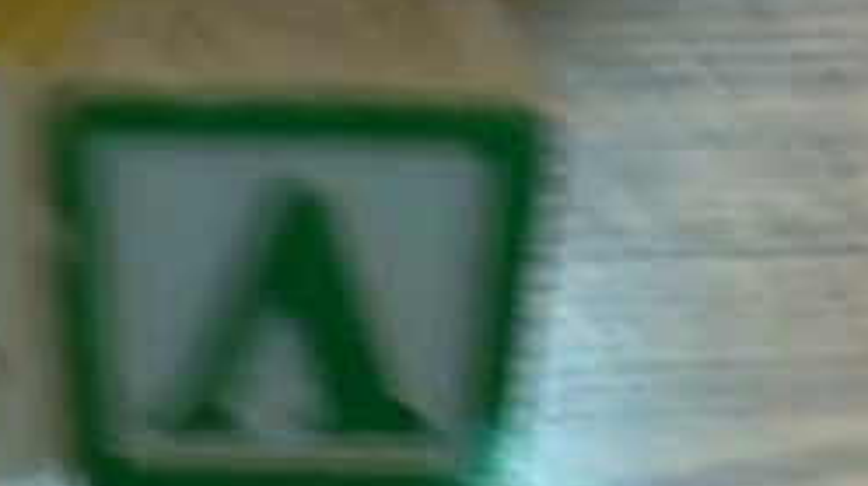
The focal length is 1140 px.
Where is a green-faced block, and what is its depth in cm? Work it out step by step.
Position in the image: (299, 194)
Edge pixels: (66, 228), (528, 236)
Apparent span = √((528 - 66)² + (236 - 228)²) = 462 px
Actual span ≈ 2.8 cm
Distance = focal length × actual span / apparent span = 1140 × 2.8 / 462 = 6.9 cm
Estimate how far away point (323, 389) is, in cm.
7.3
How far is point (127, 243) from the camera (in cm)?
6.9
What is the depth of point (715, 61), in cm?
9.6
